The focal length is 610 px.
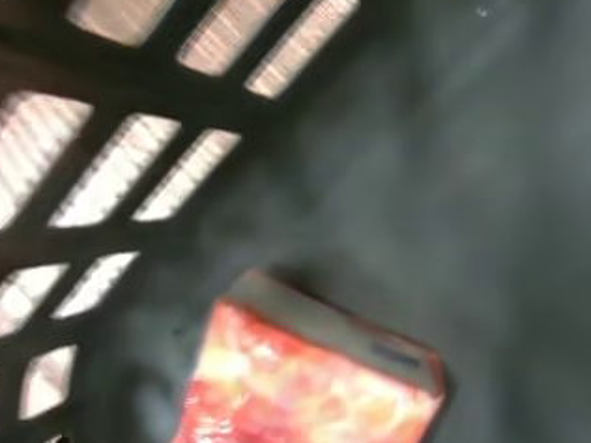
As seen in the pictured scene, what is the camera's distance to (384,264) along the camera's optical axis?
0.146 m

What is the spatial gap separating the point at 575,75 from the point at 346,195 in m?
0.058

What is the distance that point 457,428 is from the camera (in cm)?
14.6

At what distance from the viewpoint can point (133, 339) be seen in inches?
6.51

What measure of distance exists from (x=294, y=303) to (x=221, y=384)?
24 millimetres

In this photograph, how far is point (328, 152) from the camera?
0.477 ft

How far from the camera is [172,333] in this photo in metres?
0.163

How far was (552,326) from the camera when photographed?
136mm

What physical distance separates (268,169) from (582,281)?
0.258 ft

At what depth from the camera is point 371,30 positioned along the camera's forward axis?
13.9 cm

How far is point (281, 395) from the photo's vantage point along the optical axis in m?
0.122

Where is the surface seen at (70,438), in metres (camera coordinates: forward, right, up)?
(0.170, -0.062, -0.060)

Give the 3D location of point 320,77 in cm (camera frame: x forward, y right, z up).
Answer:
(14.3, 0.6, 3.3)

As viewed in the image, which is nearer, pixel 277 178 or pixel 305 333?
pixel 305 333

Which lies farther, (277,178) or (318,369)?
(277,178)

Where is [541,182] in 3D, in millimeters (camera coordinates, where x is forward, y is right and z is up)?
(134, 56, 9)

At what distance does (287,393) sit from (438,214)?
0.179 feet

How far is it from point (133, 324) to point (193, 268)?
2.4cm

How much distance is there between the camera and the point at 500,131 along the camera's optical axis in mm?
135

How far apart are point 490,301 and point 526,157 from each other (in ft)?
0.114
